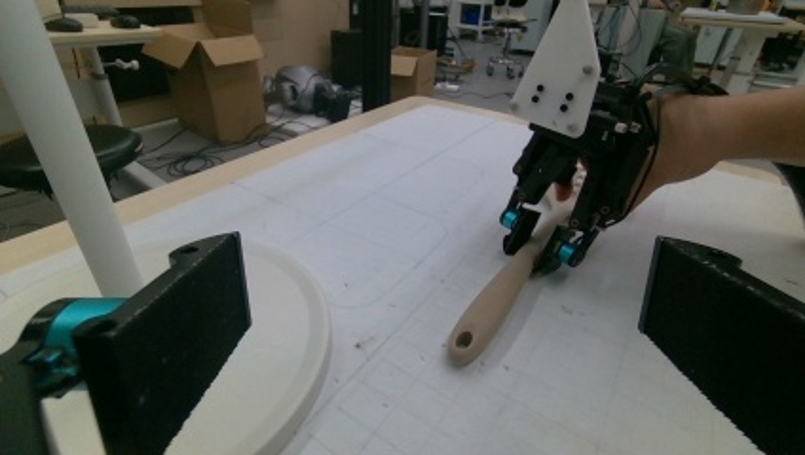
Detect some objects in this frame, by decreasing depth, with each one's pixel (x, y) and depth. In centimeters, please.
1. cardboard box: [412, 69]; 256.9 cm
2. cardboard box: [215, 84]; 200.2 cm
3. black computer mouse: [120, 21]; 136.8 cm
4. black computer mouse: [61, 23]; 126.2 cm
5. office chair: [114, 146]; 98.6 cm
6. white round stand: [274, 376]; 21.8 cm

